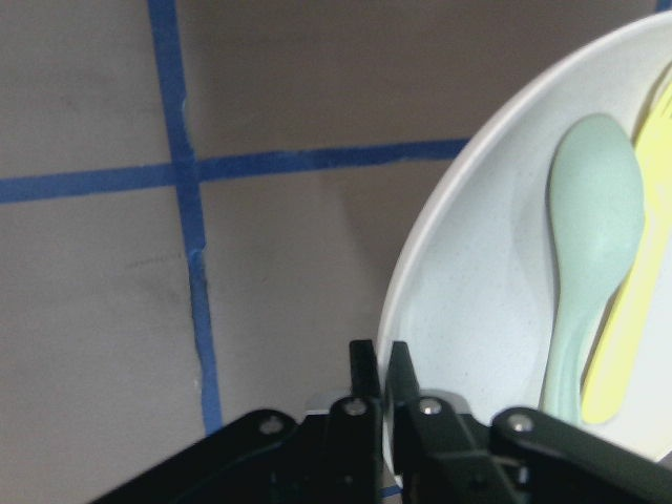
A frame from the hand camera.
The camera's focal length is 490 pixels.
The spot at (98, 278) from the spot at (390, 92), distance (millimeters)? around 158 millimeters
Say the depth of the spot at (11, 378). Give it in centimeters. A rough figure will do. around 23 centimeters
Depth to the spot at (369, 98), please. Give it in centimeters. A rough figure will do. around 23 centimeters
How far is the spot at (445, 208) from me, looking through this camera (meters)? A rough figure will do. around 0.13 meters
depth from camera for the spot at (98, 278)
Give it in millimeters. around 222 millimeters
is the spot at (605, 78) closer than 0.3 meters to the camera yes
